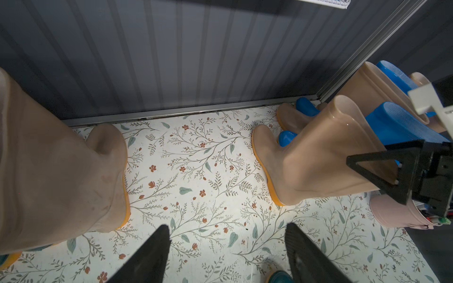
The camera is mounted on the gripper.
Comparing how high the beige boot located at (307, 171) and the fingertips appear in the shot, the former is higher.
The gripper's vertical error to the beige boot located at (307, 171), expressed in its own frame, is 0.120m down.
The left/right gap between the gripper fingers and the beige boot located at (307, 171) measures 0.174m to the right.
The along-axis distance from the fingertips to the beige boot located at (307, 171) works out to 0.213m.
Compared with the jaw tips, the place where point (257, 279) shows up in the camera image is lower.
